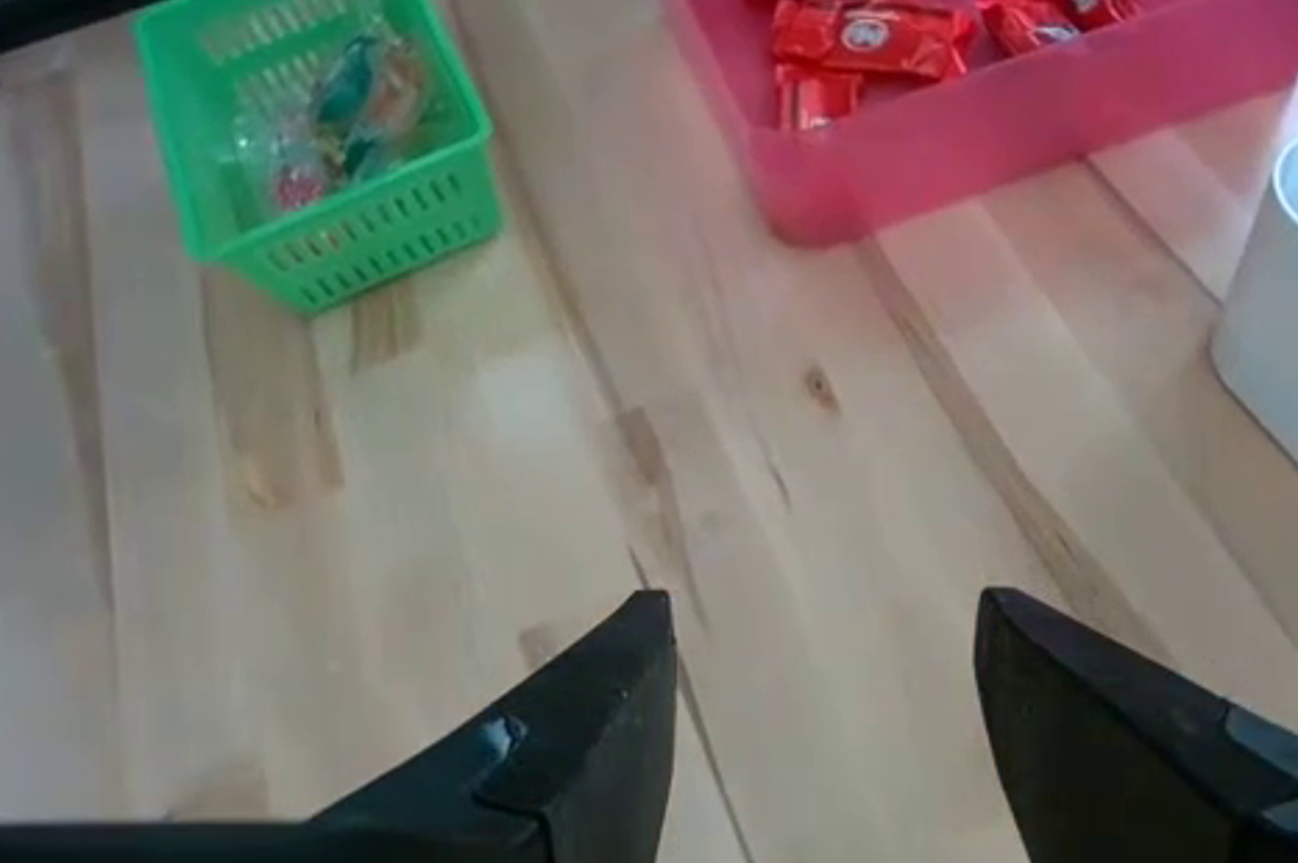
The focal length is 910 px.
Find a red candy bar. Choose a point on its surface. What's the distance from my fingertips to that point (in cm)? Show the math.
Where the fingertips would meet: pixel (852, 638), depth: about 10.9 cm
Red candy bar: pixel (820, 96), depth: about 37.2 cm
Ahead = object depth - fingertip depth = 37.2 - 10.9 = 26.3 cm
Right of the fingertips: about 1.3 cm
Down from the fingertips: about -17.8 cm
Straight-line distance = sqrt(ahead^2 + right^2 + down^2) = sqrt(26.3^2 + 1.3^2 + (-17.8)^2) = 31.8 cm
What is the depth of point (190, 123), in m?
0.355
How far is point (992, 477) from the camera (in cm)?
30.5
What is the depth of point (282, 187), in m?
0.355
